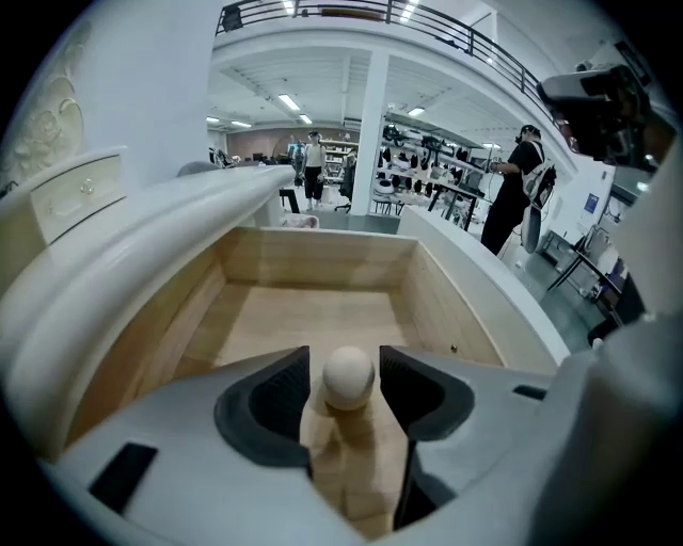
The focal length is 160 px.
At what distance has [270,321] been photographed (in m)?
0.166

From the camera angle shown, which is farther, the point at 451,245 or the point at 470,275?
the point at 451,245

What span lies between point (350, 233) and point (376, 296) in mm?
90

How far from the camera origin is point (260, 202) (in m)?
0.139

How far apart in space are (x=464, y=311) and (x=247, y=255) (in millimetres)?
235

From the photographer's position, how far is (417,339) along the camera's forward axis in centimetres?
16.4

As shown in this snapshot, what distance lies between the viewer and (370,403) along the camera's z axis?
4.45 inches

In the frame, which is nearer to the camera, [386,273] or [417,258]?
[417,258]

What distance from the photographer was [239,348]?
13.7 centimetres

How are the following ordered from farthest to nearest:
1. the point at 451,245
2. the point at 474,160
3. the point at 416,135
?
the point at 474,160, the point at 416,135, the point at 451,245

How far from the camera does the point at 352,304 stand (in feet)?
0.641

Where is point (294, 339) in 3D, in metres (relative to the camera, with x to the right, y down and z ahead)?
(-0.052, 0.073, 0.154)

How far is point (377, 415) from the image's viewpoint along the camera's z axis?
106 millimetres

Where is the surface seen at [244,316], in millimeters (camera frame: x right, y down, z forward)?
(-115, 55, 166)

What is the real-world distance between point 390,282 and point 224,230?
7.62 inches

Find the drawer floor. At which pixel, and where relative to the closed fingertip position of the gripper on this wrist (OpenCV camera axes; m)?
(311, 308), offset (-0.047, -0.007, 0.075)

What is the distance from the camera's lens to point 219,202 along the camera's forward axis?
0.083m

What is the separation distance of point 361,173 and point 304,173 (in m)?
1.410
